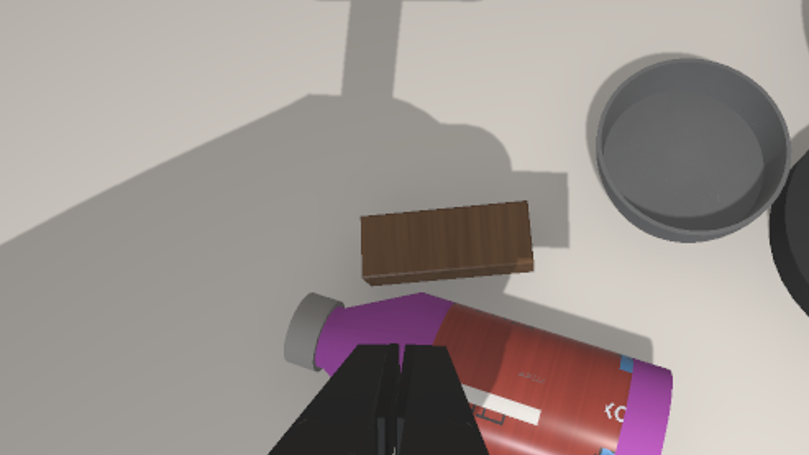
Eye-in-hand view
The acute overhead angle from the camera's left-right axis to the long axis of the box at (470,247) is 3 degrees.
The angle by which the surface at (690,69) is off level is 85 degrees.
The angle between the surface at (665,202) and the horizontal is 0 degrees.
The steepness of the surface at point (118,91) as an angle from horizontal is 0 degrees.
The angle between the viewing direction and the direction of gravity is 18 degrees.
